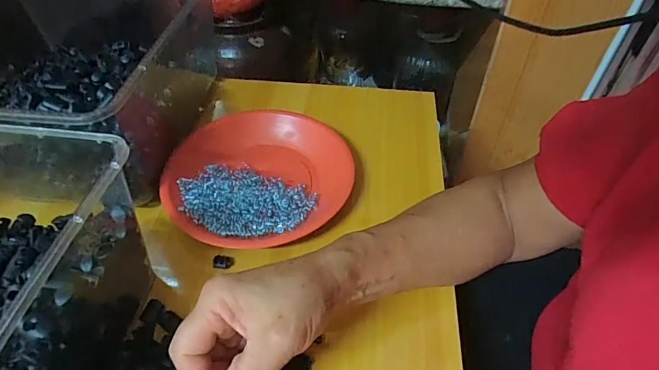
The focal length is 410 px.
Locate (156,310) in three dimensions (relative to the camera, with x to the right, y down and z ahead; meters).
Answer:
(-0.145, 0.106, 0.346)

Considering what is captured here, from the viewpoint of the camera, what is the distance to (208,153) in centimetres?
47.1

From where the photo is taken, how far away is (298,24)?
1.24 m

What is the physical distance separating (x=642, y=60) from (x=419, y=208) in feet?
1.80

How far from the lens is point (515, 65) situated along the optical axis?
27.37 inches

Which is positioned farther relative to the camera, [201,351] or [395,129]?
[395,129]

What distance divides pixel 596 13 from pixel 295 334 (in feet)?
2.22

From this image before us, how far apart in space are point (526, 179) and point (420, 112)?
9.18 inches

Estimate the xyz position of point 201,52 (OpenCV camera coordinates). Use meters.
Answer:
(-0.318, -0.330, 1.022)

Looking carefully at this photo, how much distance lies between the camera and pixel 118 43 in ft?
1.84

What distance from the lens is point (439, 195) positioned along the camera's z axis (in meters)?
0.37

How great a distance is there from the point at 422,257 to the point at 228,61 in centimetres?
91.9

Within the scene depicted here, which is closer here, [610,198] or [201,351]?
[201,351]

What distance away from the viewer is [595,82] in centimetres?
68.7

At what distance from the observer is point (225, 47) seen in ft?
3.48

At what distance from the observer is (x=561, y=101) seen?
0.75m

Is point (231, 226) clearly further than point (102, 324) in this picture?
Yes

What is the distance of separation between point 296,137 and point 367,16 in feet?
2.88

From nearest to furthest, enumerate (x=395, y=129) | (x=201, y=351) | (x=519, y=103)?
(x=201, y=351) < (x=395, y=129) < (x=519, y=103)

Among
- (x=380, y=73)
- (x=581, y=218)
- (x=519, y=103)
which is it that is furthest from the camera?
(x=380, y=73)

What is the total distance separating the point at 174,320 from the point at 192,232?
7.8cm

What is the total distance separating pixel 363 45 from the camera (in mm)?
1316

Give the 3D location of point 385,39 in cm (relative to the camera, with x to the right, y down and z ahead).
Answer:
(17.7, -46.0, 130.0)
